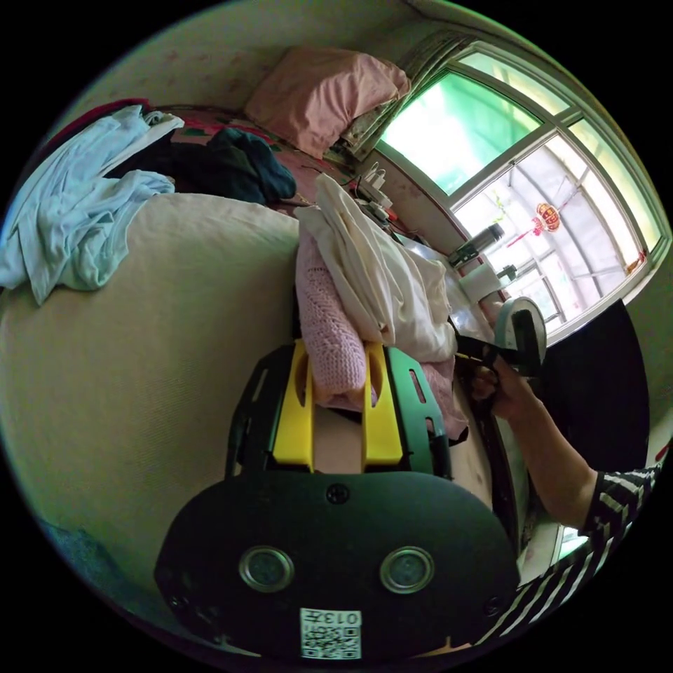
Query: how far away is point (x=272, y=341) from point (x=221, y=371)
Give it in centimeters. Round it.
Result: 6
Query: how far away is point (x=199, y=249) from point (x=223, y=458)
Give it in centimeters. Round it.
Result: 21
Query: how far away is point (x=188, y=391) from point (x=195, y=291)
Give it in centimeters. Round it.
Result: 9
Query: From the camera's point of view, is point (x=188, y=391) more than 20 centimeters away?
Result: No
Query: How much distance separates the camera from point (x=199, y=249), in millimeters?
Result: 169
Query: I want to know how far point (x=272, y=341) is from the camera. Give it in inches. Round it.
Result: 7
